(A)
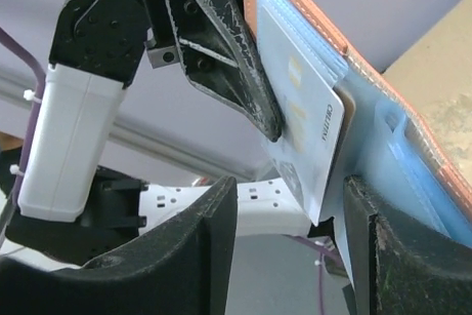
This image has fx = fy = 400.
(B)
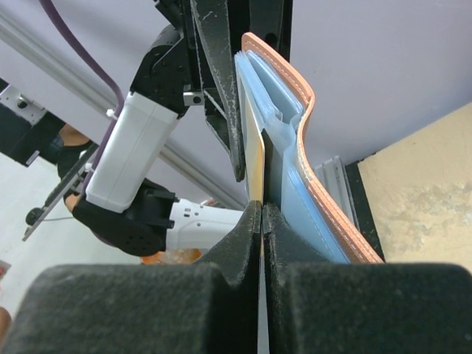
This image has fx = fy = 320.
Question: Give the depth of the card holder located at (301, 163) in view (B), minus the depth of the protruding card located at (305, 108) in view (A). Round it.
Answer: -3cm

